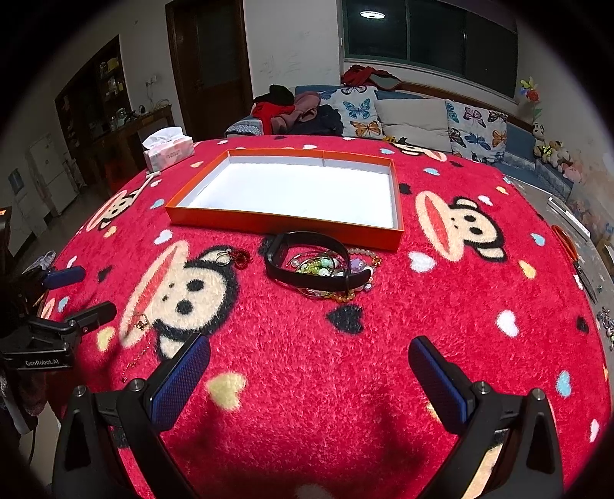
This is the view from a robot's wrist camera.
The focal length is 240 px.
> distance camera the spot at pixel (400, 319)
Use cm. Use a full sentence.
From where the picture was taken, the spot at pixel (400, 319) is about 19.0cm away.
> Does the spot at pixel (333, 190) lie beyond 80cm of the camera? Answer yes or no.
no
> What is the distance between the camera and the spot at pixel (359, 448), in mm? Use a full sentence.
In camera coordinates, the spot at pixel (359, 448) has a depth of 119mm.
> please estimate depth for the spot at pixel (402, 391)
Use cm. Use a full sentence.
The spot at pixel (402, 391) has a depth from the camera of 14.4cm.
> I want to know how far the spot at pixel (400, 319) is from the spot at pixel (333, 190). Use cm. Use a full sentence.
The distance from the spot at pixel (400, 319) to the spot at pixel (333, 190) is 20.9cm.
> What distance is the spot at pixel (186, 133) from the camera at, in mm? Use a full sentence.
The spot at pixel (186, 133) is at a depth of 2084mm.
